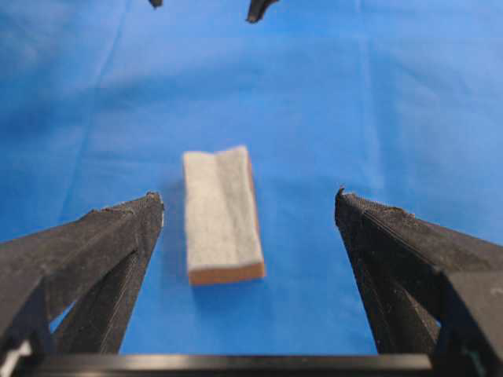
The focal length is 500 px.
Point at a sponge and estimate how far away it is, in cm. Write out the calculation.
Position in the image: (222, 214)
Opposite edges: (213, 153), (227, 282)
Size in the image = √((227 − 213)² + (282 − 153)²) = 130 px
Actual size ≈ 10.3 cm
Depth = focal length × actual size ÷ size in the image = 500 × 10.3 ÷ 130 = 39.6 cm
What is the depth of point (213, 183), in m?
0.381
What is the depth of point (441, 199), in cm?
40.0
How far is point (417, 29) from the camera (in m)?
0.516
